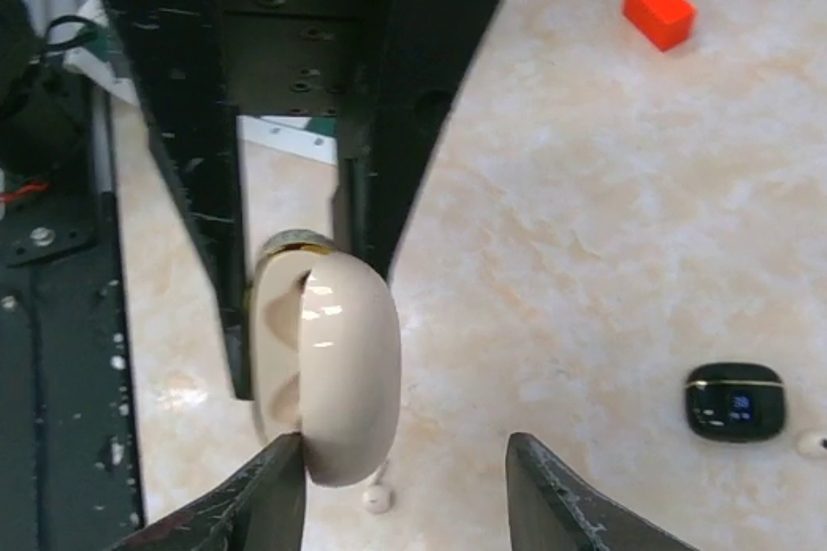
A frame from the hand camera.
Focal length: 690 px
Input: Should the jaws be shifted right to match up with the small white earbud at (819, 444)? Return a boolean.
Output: True
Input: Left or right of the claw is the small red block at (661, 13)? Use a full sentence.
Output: In the photo, the small red block at (661, 13) is found to the right of the gripper.
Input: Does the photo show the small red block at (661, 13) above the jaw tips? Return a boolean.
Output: True.
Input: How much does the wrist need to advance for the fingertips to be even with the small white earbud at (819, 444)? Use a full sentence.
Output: In the gripper's forward direction, the gap from the tips to the small white earbud at (819, 444) measures 0.121 meters.
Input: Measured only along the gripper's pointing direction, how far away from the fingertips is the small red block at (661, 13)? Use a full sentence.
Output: To be level with the small red block at (661, 13), the gripper must still advance 0.409 meters.
